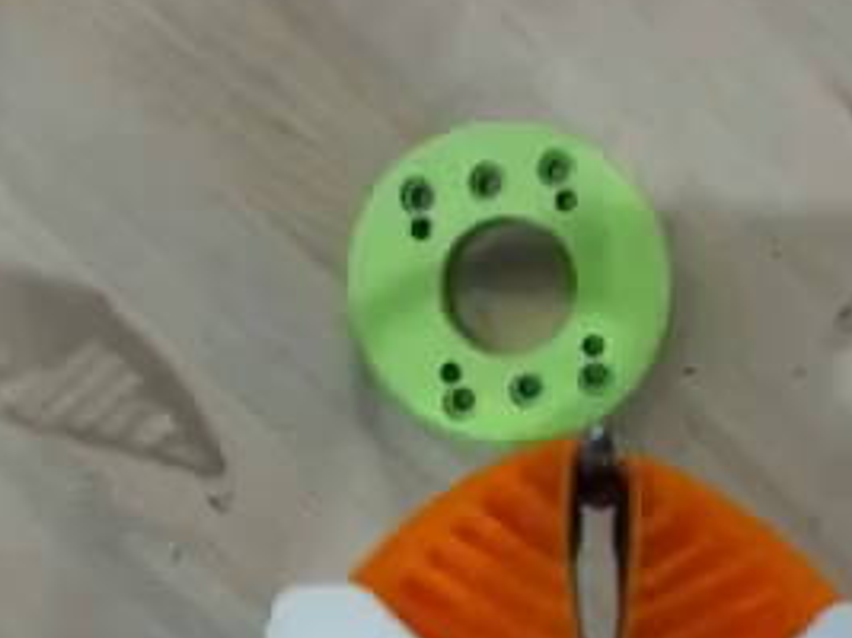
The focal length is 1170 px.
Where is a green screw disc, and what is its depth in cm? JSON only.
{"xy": [512, 285], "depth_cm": 33.5}
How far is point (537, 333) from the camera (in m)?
0.335
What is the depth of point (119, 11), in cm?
32.8
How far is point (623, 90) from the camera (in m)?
0.329
